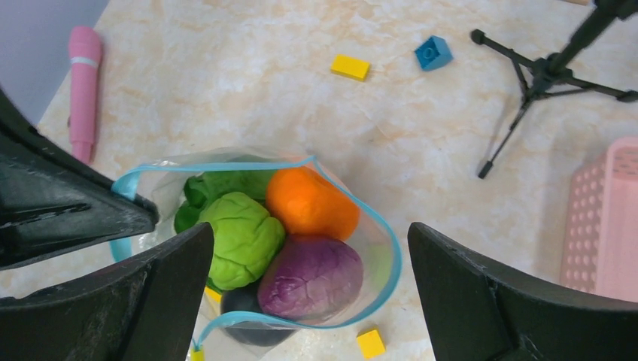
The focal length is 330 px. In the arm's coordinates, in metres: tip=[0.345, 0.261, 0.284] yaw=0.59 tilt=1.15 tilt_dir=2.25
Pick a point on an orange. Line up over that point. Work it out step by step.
Orange: at (315, 210)
Going straight down, the gripper lands at: (335, 242)
Gap right in the image ~ -0.017 m
Gap up in the image ~ 0.026 m
Image right, in the arm's axes = (cos(yaw), sin(yaw)) = (cos(0.59), sin(0.59)) = (0.831, 0.556)
Image up, in the arm's axes = (-sin(yaw), cos(yaw)) = (-0.556, 0.831)
Move = gap right * image right + gap up * image up = -0.017 * (0.831, 0.556) + 0.026 * (-0.556, 0.831) = (-0.029, 0.012) m
Goal = tip + move = (0.345, 0.261) + (-0.029, 0.012) = (0.316, 0.273) m
Distance to move = sqrt((-0.029)**2 + 0.012**2) = 0.031 m
Lined up to begin with (within 0.02 m)? 0.031 >= 0.02, so no
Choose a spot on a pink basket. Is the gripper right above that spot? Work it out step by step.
Pink basket: at (599, 270)
Going straight down, the gripper lands at: (335, 242)
Gap right in the image ~ 0.219 m
Gap up in the image ~ -0.019 m
Image right, in the arm's axes = (cos(yaw), sin(yaw)) = (cos(0.59), sin(0.59)) = (0.831, 0.556)
Image up, in the arm's axes = (-sin(yaw), cos(yaw)) = (-0.556, 0.831)
Move = gap right * image right + gap up * image up = 0.219 * (0.831, 0.556) + (-0.019) * (-0.556, 0.831) = (0.193, 0.106) m
Goal = tip + move = (0.345, 0.261) + (0.193, 0.106) = (0.538, 0.367) m
Distance to move = sqrt(0.193**2 + 0.106**2) = 0.220 m
Lined up (within 0.02 m)? 0.220 >= 0.02, so no
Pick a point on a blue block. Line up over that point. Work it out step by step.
Blue block: at (432, 53)
Going straight down, the gripper lands at: (335, 242)
Gap right in the image ~ 0.109 m
Gap up in the image ~ 0.252 m
Image right, in the arm's axes = (cos(yaw), sin(yaw)) = (cos(0.59), sin(0.59)) = (0.831, 0.556)
Image up, in the arm's axes = (-sin(yaw), cos(yaw)) = (-0.556, 0.831)
Move = gap right * image right + gap up * image up = 0.109 * (0.831, 0.556) + 0.252 * (-0.556, 0.831) = (-0.050, 0.270) m
Goal = tip + move = (0.345, 0.261) + (-0.050, 0.270) = (0.295, 0.531) m
Distance to move = sqrt((-0.050)**2 + 0.270**2) = 0.275 m
Lined up to begin with (within 0.02 m)? 0.275 >= 0.02, so no
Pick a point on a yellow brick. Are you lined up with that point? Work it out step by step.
Yellow brick: at (348, 67)
Going straight down, the gripper lands at: (335, 242)
Gap right in the image ~ -0.003 m
Gap up in the image ~ 0.253 m
Image right, in the arm's axes = (cos(yaw), sin(yaw)) = (cos(0.59), sin(0.59)) = (0.831, 0.556)
Image up, in the arm's axes = (-sin(yaw), cos(yaw)) = (-0.556, 0.831)
Move = gap right * image right + gap up * image up = -0.003 * (0.831, 0.556) + 0.253 * (-0.556, 0.831) = (-0.143, 0.209) m
Goal = tip + move = (0.345, 0.261) + (-0.143, 0.209) = (0.202, 0.470) m
Distance to move = sqrt((-0.143)**2 + 0.209**2) = 0.253 m
Lined up (within 0.02 m)? 0.253 >= 0.02, so no
